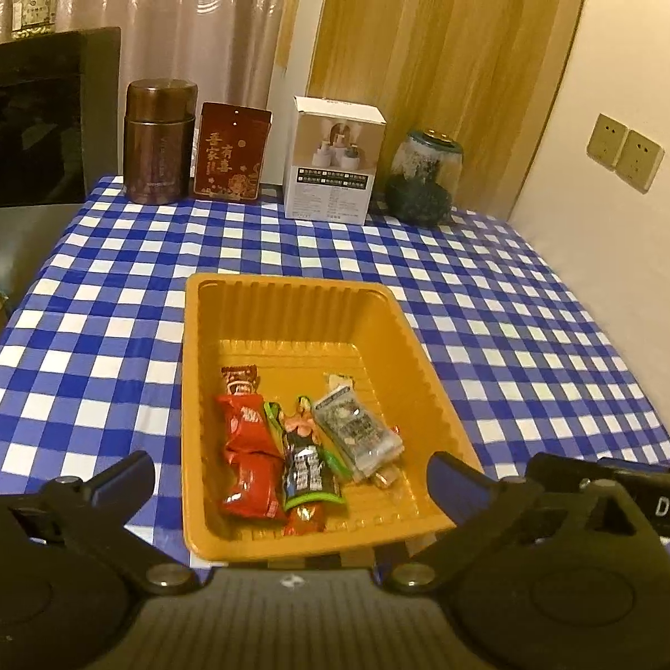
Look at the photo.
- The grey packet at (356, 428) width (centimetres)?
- 4.2 centimeters.
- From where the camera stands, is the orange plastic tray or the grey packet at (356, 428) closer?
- The grey packet.
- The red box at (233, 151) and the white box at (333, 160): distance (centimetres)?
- 15.5 centimeters.
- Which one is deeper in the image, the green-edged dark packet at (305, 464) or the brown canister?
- The brown canister.
